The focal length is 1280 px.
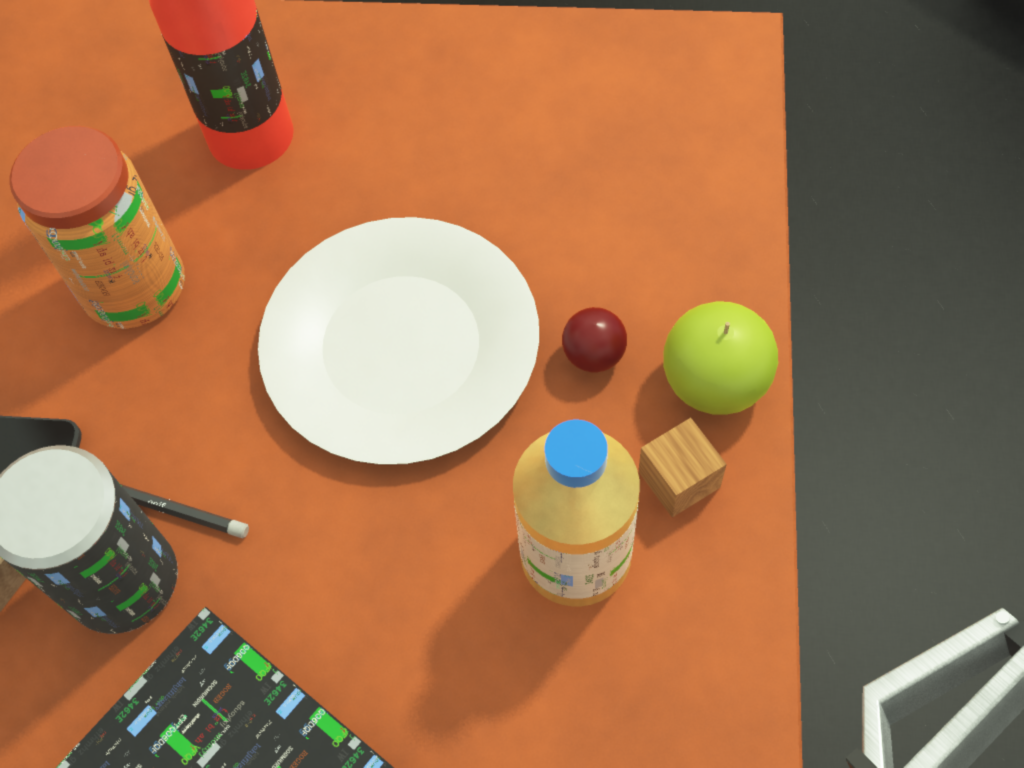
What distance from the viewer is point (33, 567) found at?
623 mm

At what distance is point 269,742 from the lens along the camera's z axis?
68.2 cm

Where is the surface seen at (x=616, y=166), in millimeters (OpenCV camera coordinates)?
(70, -147, 861)

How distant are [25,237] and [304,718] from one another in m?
0.390

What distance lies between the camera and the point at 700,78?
89.2 centimetres

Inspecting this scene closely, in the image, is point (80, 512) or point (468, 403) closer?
point (80, 512)

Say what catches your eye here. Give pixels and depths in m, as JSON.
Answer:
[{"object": "plate", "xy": [398, 340], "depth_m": 0.803}, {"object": "pencil", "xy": [188, 513], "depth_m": 0.751}]

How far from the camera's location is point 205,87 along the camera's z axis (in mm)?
799

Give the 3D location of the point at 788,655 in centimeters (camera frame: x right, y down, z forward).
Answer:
(15.3, 15.0, 70.6)

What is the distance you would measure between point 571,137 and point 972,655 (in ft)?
1.701

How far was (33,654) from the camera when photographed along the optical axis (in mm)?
725

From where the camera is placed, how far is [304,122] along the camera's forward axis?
0.890m

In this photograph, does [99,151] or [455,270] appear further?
[455,270]

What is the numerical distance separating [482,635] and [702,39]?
1.497ft

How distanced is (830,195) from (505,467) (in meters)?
1.166

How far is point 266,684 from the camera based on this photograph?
2.283 feet

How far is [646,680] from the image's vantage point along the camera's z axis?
0.703 metres

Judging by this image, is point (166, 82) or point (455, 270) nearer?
point (455, 270)
